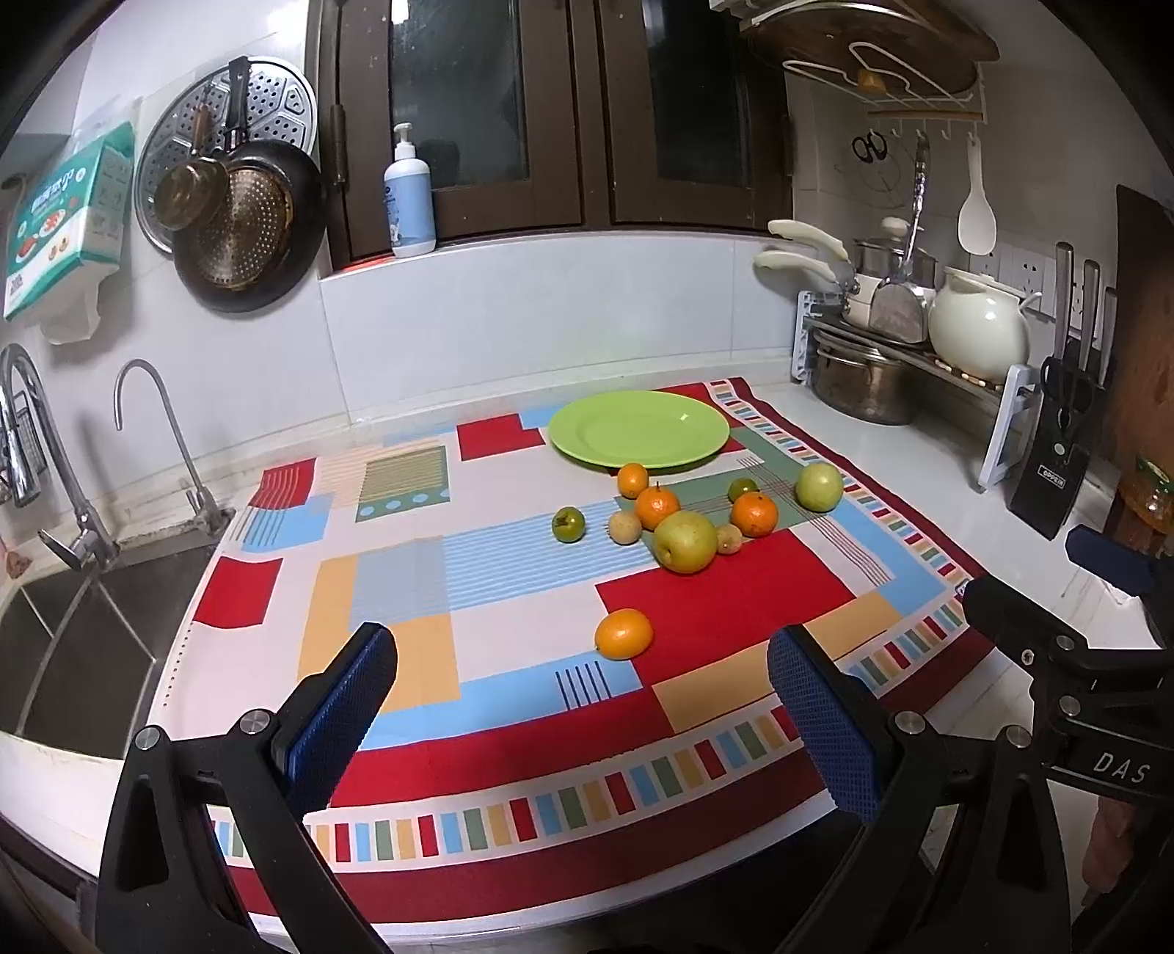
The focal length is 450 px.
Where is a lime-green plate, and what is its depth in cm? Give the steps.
Position in the image: (654, 428)
Endpoints: (548, 430), (728, 430)
Apparent span = 728 - 548 = 180 px
True span: about 21.8 cm
Distance = focal length * true span / apparent span = 450 * 21.8 / 180 = 54.5 cm
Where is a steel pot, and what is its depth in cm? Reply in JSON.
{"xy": [870, 385], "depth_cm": 54.9}
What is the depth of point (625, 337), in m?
0.618
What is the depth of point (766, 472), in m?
0.469
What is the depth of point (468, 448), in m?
0.554
